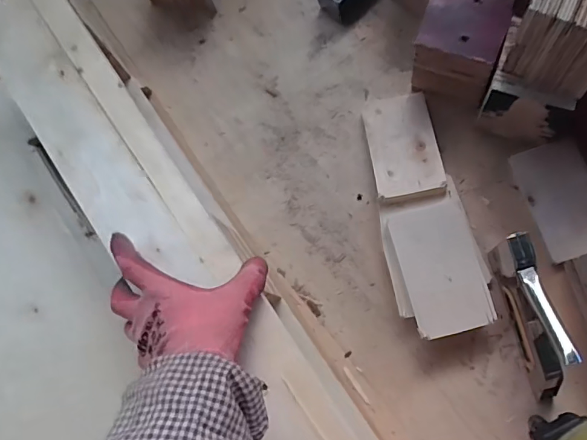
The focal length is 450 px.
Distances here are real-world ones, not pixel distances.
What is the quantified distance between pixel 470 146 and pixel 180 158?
0.343 meters

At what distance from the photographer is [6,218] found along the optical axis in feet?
1.901

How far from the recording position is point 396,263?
1.601 feet

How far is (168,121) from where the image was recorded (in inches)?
24.55

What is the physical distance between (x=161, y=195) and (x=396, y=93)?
31.8cm

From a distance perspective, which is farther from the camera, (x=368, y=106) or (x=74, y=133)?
(x=368, y=106)

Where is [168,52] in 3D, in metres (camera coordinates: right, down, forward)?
(-0.153, -0.214, 0.658)

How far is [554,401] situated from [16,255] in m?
0.625

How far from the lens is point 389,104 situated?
56.4cm

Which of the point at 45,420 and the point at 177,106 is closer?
the point at 45,420

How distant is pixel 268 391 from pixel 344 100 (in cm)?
37.8

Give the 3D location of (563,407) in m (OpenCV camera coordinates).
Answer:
(0.298, 0.207, 0.436)

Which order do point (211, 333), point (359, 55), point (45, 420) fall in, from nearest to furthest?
point (211, 333) < point (45, 420) < point (359, 55)

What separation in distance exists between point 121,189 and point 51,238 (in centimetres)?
17.0

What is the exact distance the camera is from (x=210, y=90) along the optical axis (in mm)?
634

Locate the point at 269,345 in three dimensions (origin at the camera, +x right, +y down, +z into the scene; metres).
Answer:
(-0.018, 0.106, 0.379)

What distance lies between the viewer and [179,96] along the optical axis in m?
0.634

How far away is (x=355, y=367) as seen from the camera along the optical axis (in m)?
0.497

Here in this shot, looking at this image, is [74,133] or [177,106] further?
[177,106]

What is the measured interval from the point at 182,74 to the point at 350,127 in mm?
231

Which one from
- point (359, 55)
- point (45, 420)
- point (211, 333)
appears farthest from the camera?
point (359, 55)

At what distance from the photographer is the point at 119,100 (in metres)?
0.476

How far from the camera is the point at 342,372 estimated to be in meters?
0.496
